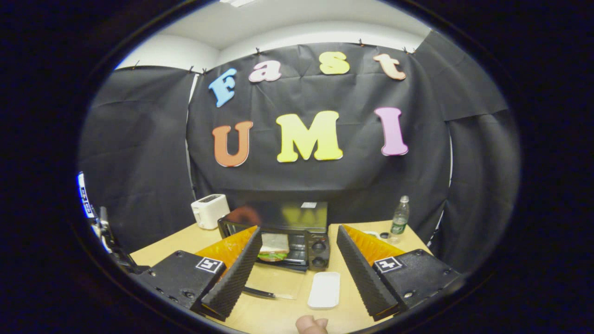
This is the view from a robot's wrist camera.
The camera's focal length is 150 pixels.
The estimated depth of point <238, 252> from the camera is 8.9cm.
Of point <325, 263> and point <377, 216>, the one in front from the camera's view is point <325, 263>.
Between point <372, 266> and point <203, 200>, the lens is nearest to point <372, 266>.
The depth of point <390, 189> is 71.6cm.
